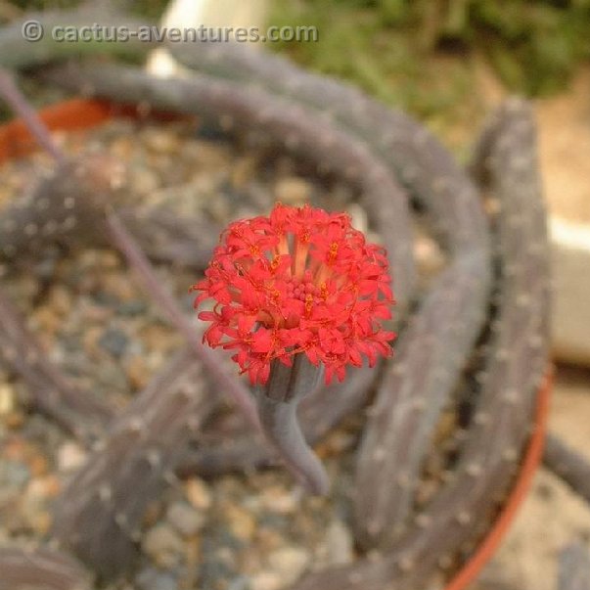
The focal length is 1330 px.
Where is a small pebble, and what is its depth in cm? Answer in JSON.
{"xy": [163, 545], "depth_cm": 34.1}
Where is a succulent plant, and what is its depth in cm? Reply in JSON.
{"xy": [181, 399], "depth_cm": 33.0}
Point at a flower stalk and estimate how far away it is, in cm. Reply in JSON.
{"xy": [296, 313], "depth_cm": 23.4}
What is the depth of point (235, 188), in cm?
40.9
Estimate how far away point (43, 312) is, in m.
0.375
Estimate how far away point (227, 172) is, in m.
0.413
